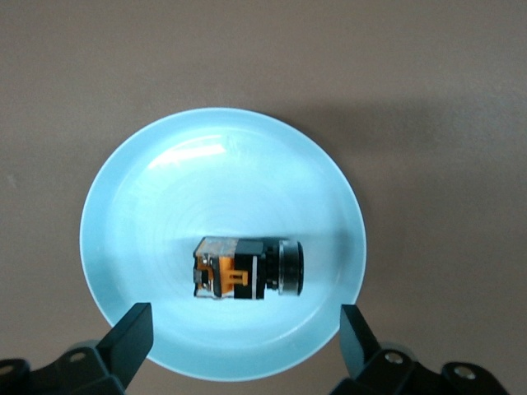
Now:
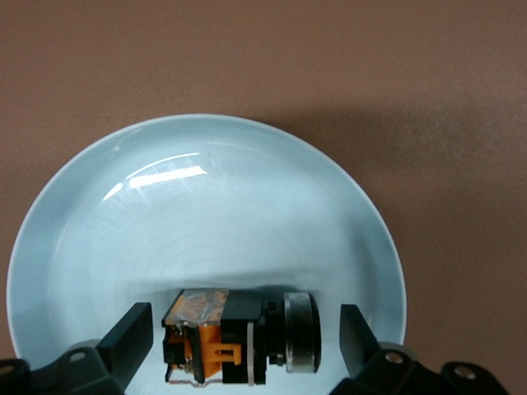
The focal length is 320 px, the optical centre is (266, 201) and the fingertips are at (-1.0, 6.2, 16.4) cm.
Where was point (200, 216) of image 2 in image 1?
[219, 182]
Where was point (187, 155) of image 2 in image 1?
[212, 137]
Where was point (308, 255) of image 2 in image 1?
[298, 215]
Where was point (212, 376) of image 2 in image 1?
[227, 293]
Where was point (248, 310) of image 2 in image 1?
[253, 249]
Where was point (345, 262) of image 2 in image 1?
[324, 221]
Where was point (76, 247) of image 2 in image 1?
[126, 202]
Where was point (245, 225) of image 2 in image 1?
[252, 191]
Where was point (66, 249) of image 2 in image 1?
[119, 204]
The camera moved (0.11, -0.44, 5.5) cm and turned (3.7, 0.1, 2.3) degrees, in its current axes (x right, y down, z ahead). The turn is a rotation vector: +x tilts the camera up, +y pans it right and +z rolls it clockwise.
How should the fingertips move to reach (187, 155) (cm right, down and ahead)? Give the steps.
Same point in image 1: (212, 137)
Lens distortion: small
Without the rotation = (212, 137) rotated by (-3.7, -0.1, -2.3) degrees = (210, 160)
Shift in x = 210 - 187 = 23 px
Pixels from centre = 210 - 266 = -56 px
Depth = (focal length * move right - pixels from centre * move ahead) / shift = (320 * 0.11 - (-56) * 5.5) / 23 = (35.2 - (-308)) / 23 = 343.2 / 23 = 14.9 cm
Right of the camera = (x - centre x) * depth / focal length = (187 - 266) * 14.9 / 320 = -3.7 cm
Down from the camera = (y - centre y) * depth / focal length = (155 - 201) * 14.9 / 320 = -2.1 cm
From the fingertips = (right, down, depth) - fingertips = (-3.7, -2.1, 14.9) - (-1.0, 6.2, 16.4) = (-2.7, -8.3, -1.5) cm
Would the fingertips close on that exact spot? no
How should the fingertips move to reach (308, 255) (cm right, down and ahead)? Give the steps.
Same point in image 1: (298, 215)
Lens distortion: small
Without the rotation = (298, 215) rotated by (-3.7, -0.1, -2.3) degrees = (299, 234)
Shift in y = 234 - 255 = -21 px
Pixels from centre = 234 - 201 = 33 px
Depth = (focal length * move down - pixels from centre * move ahead) / shift = (320 * (-0.44) - 33 * 5.5) / (-21) = (-140.8 - 181.5) / (-21) = -322.3 / (-21) = 15.3 cm
Right of the camera = (x - centre x) * depth / focal length = (308 - 266) * 15.3 / 320 = 2.0 cm
Down from the camera = (y - centre y) * depth / focal length = (255 - 201) * 15.3 / 320 = 2.6 cm
From the fingertips = (right, down, depth) - fingertips = (2.0, 2.6, 15.3) - (-1.0, 6.2, 16.4) = (3.0, -3.6, -1.1) cm
Would the fingertips close on that exact spot? no
